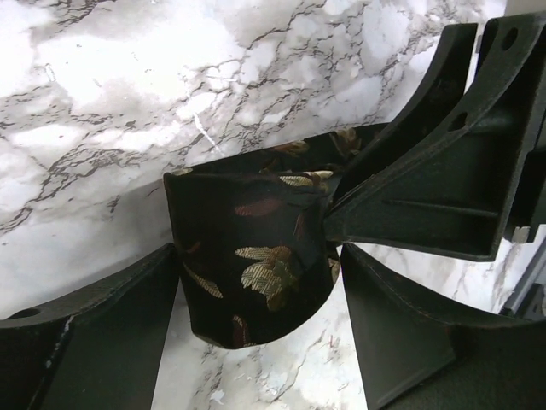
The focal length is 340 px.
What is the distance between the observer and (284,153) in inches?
7.66

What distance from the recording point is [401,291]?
9.1cm

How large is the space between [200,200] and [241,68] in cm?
9.5

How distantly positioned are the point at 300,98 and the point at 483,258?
0.135 meters

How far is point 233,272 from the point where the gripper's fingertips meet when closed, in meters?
0.026

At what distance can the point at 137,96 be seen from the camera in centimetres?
15.1

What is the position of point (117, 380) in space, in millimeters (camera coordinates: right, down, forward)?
(-43, 47, 90)

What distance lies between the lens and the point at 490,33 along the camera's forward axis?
15.7 cm

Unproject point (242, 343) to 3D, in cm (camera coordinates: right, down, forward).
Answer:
(-1.3, 5.2, 12.8)

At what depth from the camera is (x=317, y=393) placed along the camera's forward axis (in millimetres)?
216

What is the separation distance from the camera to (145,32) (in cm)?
15.3

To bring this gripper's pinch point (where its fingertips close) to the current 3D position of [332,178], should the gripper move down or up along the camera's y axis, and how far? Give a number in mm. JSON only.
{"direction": "up", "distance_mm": 33}

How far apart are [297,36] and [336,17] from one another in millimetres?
44

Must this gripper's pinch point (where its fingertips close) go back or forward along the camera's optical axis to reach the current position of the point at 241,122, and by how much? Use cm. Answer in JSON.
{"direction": "forward", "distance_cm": 3.4}

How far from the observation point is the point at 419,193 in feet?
0.508

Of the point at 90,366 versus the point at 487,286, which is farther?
the point at 487,286

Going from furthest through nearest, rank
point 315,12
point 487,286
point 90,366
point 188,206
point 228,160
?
point 487,286, point 315,12, point 228,160, point 188,206, point 90,366

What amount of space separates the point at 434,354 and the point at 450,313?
0.014m

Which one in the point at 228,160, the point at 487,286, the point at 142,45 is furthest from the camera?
the point at 487,286

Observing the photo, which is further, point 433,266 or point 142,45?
point 433,266

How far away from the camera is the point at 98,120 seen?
5.55 inches

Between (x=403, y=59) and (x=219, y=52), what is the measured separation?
0.176 m

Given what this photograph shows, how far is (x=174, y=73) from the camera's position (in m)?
0.161

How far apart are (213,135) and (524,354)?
6.11 inches

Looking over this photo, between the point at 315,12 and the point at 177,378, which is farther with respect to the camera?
the point at 315,12

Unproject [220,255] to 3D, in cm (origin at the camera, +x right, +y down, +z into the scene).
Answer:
(-2.1, 1.7, 12.5)

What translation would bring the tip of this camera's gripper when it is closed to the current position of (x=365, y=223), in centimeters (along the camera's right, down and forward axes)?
(4.9, -1.2, 0.8)
